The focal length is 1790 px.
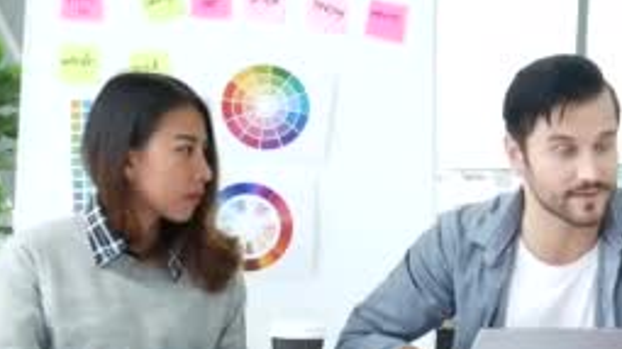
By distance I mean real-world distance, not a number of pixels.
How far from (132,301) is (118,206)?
147mm

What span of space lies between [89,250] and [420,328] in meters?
0.63

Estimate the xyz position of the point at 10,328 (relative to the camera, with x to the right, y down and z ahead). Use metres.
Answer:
(-0.43, 0.22, 2.64)

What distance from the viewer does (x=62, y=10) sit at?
413cm

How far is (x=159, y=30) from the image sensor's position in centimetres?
409

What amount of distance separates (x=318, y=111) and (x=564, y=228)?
112 centimetres

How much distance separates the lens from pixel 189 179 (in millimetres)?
2758

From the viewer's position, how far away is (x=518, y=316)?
3021 mm

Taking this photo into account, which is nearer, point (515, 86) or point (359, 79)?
point (515, 86)

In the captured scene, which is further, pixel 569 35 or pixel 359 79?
pixel 569 35

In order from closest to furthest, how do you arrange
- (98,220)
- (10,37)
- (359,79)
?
(98,220) < (359,79) < (10,37)

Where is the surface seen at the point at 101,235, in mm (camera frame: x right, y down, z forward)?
(-313, 92, 2731)

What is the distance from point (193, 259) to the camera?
2795 millimetres

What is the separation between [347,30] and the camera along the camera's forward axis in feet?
13.3

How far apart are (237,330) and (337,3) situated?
4.57ft

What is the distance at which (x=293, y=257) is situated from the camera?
4.01 m

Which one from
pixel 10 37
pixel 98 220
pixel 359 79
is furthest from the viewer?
pixel 10 37

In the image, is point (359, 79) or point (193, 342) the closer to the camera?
point (193, 342)

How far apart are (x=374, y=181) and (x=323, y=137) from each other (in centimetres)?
15

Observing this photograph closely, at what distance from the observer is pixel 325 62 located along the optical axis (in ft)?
13.3

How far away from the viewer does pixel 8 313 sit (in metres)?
2.65

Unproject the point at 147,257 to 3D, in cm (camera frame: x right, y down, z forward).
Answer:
(-25, 13, 278)

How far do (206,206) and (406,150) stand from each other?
4.22 ft
